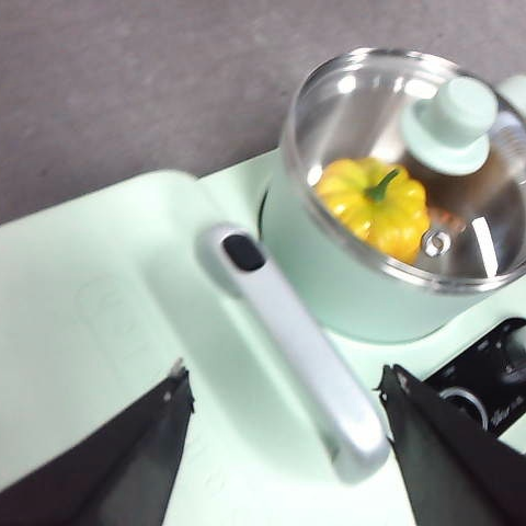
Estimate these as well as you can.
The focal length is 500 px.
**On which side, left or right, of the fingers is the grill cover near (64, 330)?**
Going by the photo, left.

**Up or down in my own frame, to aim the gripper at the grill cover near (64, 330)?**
Go down.

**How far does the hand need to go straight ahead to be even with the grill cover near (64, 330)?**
Roughly 11.1cm ahead of the tips.

